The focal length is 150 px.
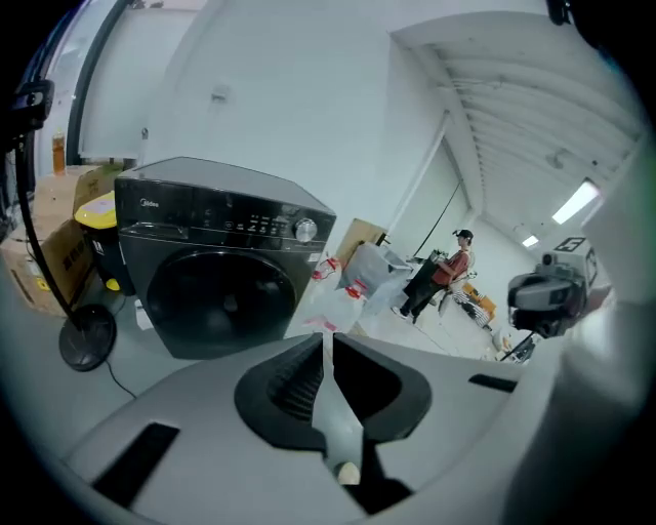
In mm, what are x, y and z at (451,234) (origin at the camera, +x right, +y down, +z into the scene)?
(3588, -785, 3761)

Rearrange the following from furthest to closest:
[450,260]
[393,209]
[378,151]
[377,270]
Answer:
[450,260] → [393,209] → [377,270] → [378,151]

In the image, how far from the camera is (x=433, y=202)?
7.576 ft

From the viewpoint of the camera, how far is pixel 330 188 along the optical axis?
3.856 feet

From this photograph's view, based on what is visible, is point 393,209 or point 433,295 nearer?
point 393,209

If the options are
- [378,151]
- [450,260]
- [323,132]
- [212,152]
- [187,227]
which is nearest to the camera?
[187,227]

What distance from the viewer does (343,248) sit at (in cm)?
168.0

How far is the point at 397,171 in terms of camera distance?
1.380m

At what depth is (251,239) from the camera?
0.360 m

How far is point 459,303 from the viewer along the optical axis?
3.889m

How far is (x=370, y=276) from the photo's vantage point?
156.2 cm

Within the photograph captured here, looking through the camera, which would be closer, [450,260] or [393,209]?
[393,209]

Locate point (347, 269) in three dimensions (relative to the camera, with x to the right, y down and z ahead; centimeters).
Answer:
(24.3, 9.4, 183.6)

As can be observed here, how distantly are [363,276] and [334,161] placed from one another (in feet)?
3.732

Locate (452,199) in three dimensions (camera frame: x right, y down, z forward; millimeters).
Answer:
(2660, -1321, 2648)

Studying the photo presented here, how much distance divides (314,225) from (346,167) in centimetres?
98.0

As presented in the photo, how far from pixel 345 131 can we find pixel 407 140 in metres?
0.734

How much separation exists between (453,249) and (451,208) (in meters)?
1.787

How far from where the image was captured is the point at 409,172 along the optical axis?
4.821ft

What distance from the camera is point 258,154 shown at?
0.800 m

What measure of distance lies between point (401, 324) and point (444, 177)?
2.495 m

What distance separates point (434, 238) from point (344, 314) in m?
3.429
